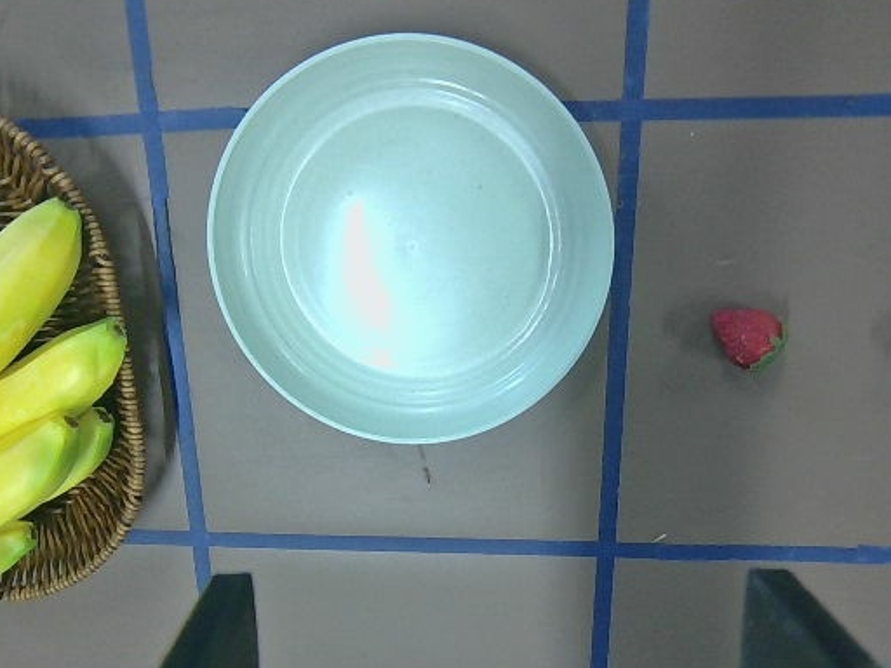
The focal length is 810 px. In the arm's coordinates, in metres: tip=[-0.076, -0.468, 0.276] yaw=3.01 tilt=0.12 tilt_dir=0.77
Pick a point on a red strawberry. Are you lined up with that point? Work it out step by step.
Red strawberry: at (749, 333)
Going straight down, the gripper lands at: (511, 310)
Offset right in the image ≈ 0.115 m
Offset up in the image ≈ -0.008 m
Image right, in the arm's axes = (cos(yaw), sin(yaw)) = (cos(3.01), sin(3.01)) = (-0.991, 0.131)
Image up, in the arm's axes = (-sin(yaw), cos(yaw)) = (-0.131, -0.991)
Move = offset right × image right + offset up × image up = 0.115 × (-0.991, 0.131) + (-0.008) × (-0.131, -0.991) = (-0.113, 0.023) m
New position = tip + move = (-0.076, -0.468) + (-0.113, 0.023) = (-0.189, -0.445) m
Distance to move = √((-0.113)² + 0.023²) = 0.115 m
Lined up (within 0.02 m)? 0.115 ≥ 0.02, so no
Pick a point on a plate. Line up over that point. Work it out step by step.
Plate: at (409, 223)
Going straight down, the gripper lands at: (511, 310)
Offset right in the image ≈ -0.050 m
Offset up in the image ≈ 0.045 m
Image right, in the arm's axes = (cos(yaw), sin(yaw)) = (cos(3.01), sin(3.01)) = (-0.991, 0.131)
Image up, in the arm's axes = (-sin(yaw), cos(yaw)) = (-0.131, -0.991)
Move = offset right × image right + offset up × image up = -0.050 × (-0.991, 0.131) + 0.045 × (-0.131, -0.991) = (0.044, -0.051) m
New position = tip + move = (-0.076, -0.468) + (0.044, -0.051) = (-0.032, -0.519) m
Distance to move = √(0.044² + (-0.051)²) = 0.067 m
Already lined up (within 0.02 m)? 0.067 ≥ 0.02, so no
